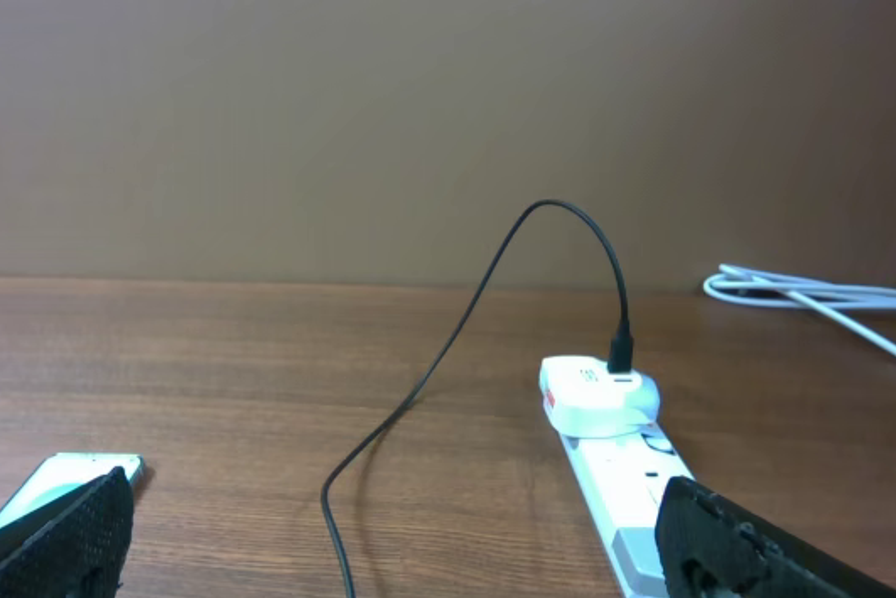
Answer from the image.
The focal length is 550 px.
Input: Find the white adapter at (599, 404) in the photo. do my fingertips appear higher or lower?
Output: lower
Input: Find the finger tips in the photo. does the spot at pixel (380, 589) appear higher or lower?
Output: lower
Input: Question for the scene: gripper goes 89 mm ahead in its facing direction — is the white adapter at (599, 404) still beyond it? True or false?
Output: true
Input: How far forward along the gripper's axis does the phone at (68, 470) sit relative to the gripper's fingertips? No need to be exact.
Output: roughly 8 in
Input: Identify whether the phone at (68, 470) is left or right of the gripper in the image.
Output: left
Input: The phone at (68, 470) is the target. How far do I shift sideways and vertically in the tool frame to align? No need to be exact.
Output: left: 8 in and down: 7 in
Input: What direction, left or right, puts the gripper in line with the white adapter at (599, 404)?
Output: right
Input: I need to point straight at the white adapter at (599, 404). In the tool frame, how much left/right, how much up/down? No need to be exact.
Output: right: 5 in and down: 5 in
